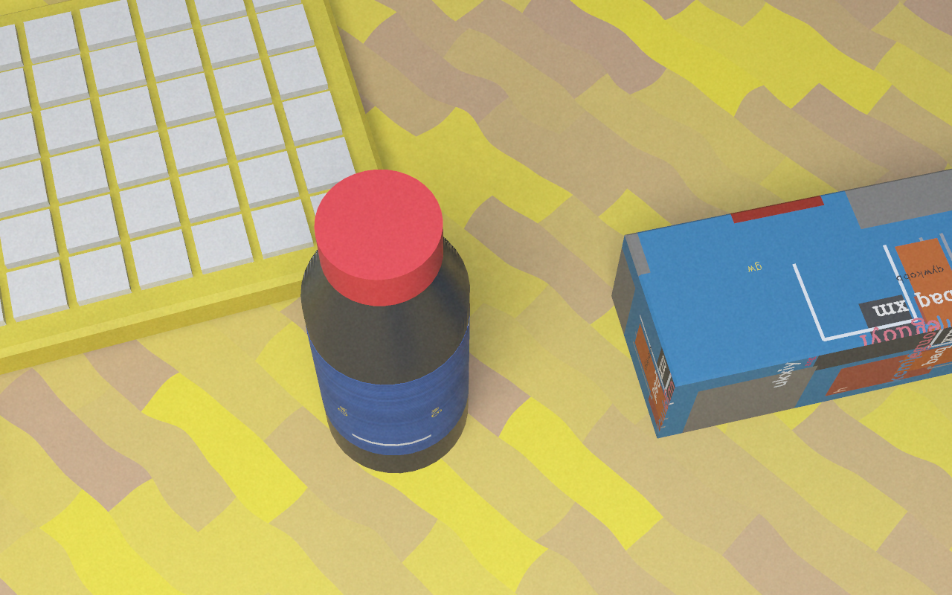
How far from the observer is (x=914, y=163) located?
0.455 m

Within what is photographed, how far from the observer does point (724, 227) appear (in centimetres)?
39.6

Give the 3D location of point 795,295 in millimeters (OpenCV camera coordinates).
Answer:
(91, -1, 386)

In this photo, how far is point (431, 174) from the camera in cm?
45.1

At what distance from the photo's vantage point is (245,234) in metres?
0.420

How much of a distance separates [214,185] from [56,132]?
0.056 meters

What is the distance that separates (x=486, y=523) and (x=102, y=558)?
11.1cm

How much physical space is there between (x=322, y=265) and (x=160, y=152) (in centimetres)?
13.6

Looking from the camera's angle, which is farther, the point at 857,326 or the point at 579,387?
the point at 579,387

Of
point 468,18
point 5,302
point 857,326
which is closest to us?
point 857,326

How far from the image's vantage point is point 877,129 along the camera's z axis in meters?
0.461

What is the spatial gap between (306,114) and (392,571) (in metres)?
0.151

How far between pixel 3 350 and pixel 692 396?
0.204 metres

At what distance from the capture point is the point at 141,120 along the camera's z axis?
43.9 cm

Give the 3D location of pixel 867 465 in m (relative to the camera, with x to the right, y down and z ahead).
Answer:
(0.117, 0.050, 0.405)

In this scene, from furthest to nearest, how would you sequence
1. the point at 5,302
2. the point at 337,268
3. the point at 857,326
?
the point at 5,302 → the point at 857,326 → the point at 337,268

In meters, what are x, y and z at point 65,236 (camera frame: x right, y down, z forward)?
(-0.127, -0.019, 0.418)

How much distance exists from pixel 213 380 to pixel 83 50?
0.127 m

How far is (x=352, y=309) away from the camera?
12.77 inches

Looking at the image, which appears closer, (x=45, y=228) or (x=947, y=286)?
(x=947, y=286)

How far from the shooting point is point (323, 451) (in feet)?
1.328

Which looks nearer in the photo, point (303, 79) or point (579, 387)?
point (579, 387)

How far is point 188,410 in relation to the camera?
1.347 ft
